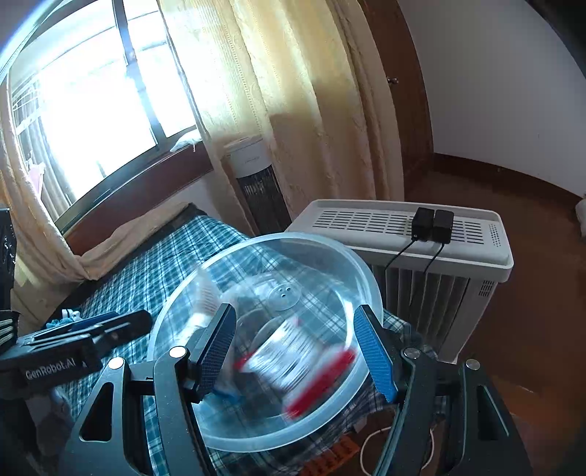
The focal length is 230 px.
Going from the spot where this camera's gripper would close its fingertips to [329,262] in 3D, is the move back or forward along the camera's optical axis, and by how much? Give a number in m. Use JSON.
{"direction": "forward", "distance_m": 0.098}

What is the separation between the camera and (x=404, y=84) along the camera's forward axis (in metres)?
1.281

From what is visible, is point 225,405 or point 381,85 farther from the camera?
point 381,85

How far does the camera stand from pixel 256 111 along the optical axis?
0.577m

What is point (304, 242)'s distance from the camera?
0.245 m

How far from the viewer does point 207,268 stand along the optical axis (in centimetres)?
26.4

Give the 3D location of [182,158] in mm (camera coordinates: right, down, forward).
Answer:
(-340, -276, 598)

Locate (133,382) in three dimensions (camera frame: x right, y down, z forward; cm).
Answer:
(-5.8, 4.9, 5.6)

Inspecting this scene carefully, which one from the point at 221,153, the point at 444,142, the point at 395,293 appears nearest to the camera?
the point at 395,293

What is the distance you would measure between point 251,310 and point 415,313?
0.480 m

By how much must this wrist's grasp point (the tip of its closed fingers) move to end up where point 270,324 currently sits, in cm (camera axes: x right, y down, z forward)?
(-2.2, 3.5, 7.4)

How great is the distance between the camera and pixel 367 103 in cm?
85.1

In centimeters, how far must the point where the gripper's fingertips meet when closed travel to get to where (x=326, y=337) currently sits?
6.8

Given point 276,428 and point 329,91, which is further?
point 329,91

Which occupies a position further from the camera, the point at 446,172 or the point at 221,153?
the point at 446,172

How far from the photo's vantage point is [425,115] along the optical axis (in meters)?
1.605

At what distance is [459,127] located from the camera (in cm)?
148.8

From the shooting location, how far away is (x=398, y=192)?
3.792ft

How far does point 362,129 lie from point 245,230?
0.655 m

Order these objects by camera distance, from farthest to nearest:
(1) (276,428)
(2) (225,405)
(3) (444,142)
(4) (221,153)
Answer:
1. (3) (444,142)
2. (4) (221,153)
3. (2) (225,405)
4. (1) (276,428)

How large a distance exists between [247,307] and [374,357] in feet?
0.575

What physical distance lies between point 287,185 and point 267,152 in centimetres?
14.9

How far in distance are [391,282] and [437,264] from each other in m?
0.125

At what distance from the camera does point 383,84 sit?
819mm

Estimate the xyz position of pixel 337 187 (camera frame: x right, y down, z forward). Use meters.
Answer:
(0.186, -0.254, 0.905)

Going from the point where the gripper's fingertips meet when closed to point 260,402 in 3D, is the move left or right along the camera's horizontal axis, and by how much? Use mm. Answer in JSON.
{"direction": "left", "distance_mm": 27}

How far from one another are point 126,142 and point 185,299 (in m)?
0.723
